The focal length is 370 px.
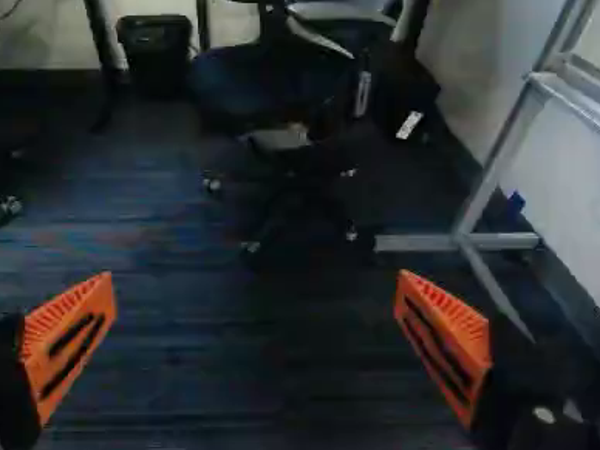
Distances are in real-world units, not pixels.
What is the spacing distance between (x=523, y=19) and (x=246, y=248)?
125.1 cm

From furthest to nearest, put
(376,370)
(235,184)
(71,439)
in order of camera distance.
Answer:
(235,184) > (376,370) > (71,439)

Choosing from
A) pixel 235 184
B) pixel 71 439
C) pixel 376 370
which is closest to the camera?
pixel 71 439

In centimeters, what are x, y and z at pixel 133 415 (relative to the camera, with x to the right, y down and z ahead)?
(-40.6, 46.2, 88.1)

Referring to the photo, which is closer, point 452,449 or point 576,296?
point 452,449

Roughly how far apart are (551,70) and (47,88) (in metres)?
2.358

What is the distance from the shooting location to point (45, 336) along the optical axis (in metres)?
0.120

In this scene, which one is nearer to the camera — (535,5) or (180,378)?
(180,378)

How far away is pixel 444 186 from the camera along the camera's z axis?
1.643m

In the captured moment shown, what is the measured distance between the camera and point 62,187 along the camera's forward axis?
1393mm

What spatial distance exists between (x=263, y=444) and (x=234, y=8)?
6.588ft

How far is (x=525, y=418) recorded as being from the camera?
11.7cm

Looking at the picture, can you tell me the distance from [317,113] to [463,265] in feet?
2.406

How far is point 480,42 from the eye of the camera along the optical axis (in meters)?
1.573

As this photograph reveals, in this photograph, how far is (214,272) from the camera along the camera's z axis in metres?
1.196

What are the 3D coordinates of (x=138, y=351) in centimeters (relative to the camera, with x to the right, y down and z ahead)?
(-44.5, 34.7, 98.4)

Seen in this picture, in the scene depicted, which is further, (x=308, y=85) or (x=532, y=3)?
(x=532, y=3)

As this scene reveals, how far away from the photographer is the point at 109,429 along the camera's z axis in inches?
33.49

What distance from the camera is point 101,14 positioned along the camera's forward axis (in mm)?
1714

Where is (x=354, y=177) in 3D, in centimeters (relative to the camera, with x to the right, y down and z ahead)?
(22.7, -21.1, 163.1)

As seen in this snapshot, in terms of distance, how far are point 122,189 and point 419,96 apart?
142.2cm

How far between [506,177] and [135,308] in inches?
55.53

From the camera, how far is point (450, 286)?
1.261 m
